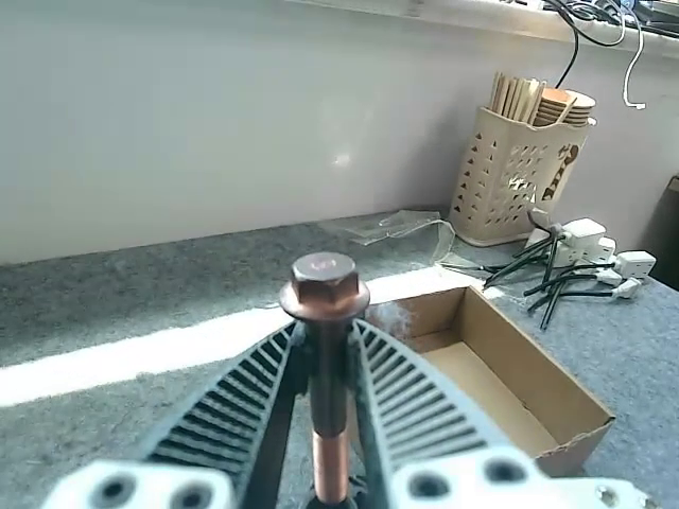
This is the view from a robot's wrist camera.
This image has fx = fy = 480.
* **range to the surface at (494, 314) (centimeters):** 39.0
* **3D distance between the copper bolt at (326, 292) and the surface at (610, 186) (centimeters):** 88.9
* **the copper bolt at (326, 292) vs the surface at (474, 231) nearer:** copper bolt at (326, 292)
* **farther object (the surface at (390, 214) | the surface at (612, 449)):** surface at (390, 214)
